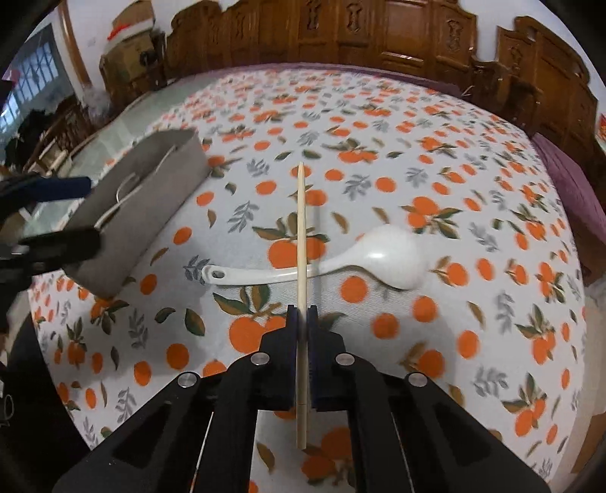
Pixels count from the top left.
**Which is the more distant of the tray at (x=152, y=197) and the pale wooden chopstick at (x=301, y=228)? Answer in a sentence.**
From the camera's viewpoint, the farther of the tray at (x=152, y=197) and the pale wooden chopstick at (x=301, y=228) is the tray.

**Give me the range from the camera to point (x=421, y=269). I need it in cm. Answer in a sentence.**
In this image, the depth of point (x=421, y=269) is roughly 16.2 cm.

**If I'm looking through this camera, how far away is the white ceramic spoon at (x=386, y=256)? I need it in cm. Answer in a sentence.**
In this image, the depth of the white ceramic spoon at (x=386, y=256) is roughly 15.9 cm.

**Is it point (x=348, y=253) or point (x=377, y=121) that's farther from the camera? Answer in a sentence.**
From the camera's viewpoint, the farther of point (x=348, y=253) and point (x=377, y=121) is point (x=377, y=121).

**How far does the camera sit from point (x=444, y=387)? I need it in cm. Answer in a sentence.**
The z-distance from the camera to point (x=444, y=387) is 11.7 cm.

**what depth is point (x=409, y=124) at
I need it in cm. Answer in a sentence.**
Point (x=409, y=124) lies at roughly 28.1 cm from the camera.

